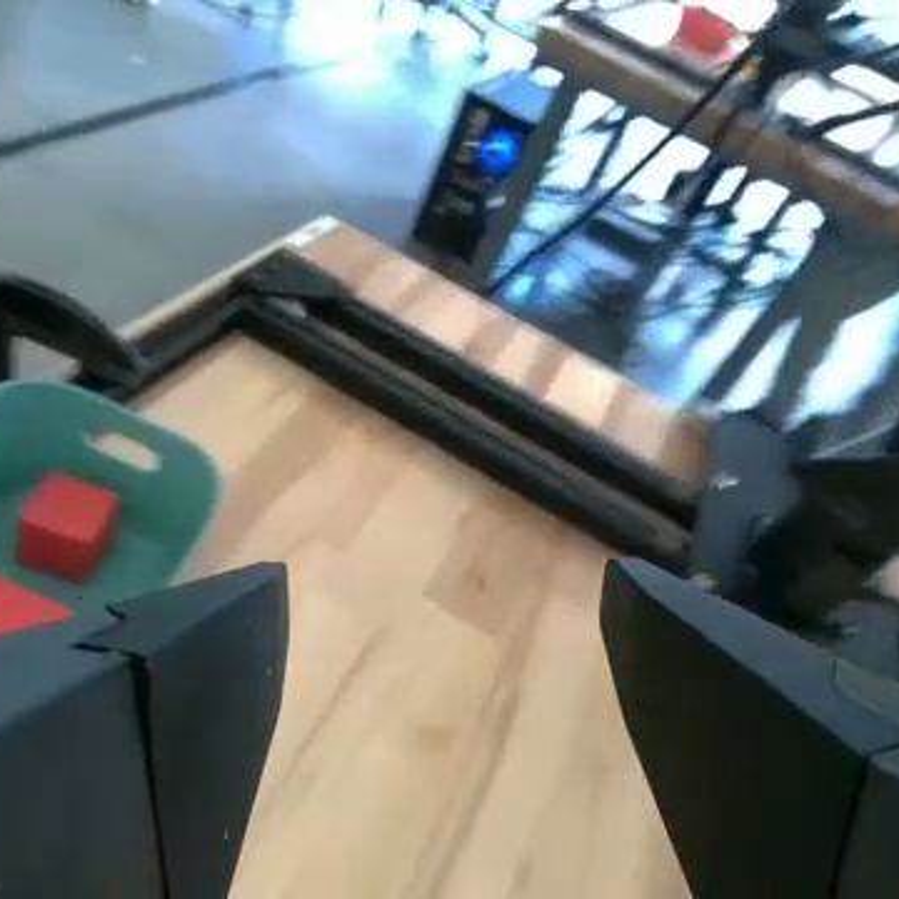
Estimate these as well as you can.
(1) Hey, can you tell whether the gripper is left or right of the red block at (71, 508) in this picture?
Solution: Right
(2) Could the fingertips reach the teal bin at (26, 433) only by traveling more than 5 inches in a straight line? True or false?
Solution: True
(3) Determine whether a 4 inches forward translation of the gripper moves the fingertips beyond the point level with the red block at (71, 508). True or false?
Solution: False
